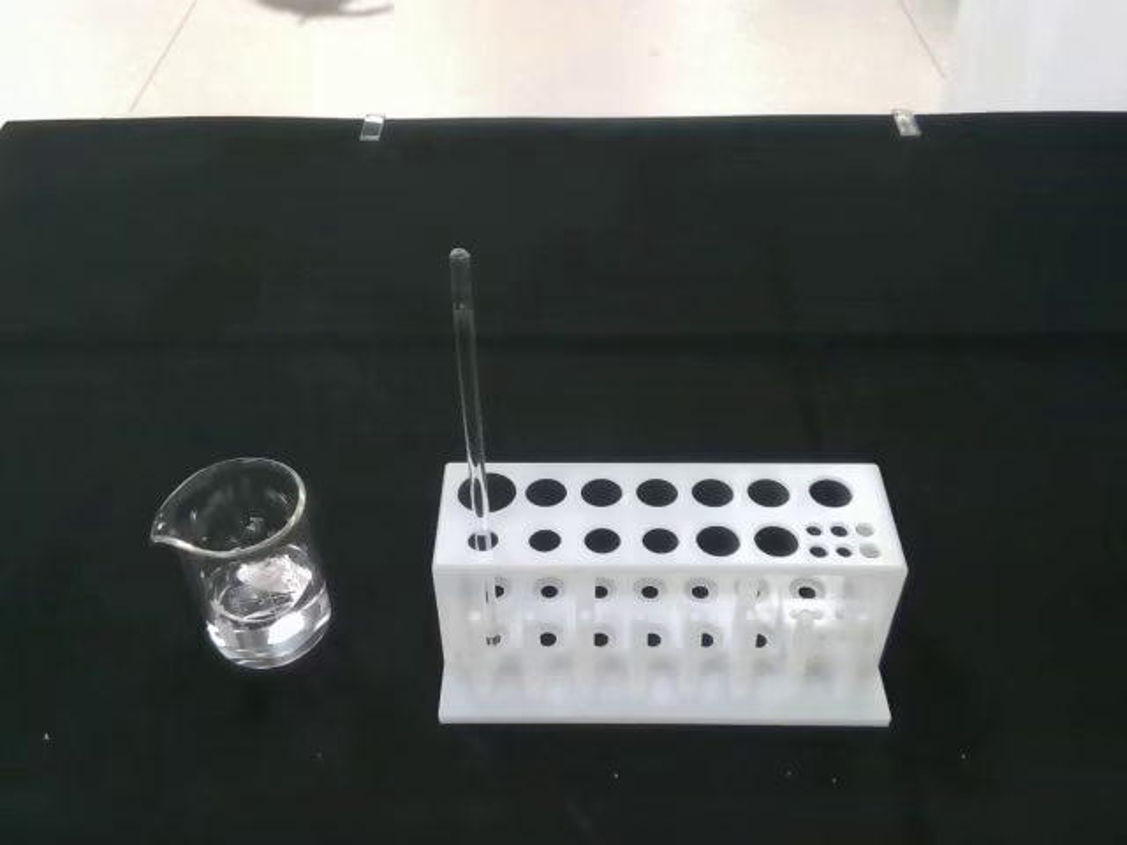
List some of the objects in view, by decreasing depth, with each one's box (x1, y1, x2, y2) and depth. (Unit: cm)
1. glass beaker: [150, 458, 331, 669], 58.1 cm
2. white test tube rack: [433, 463, 907, 725], 54.1 cm
3. glass stirring rod: [449, 248, 497, 644], 42.9 cm

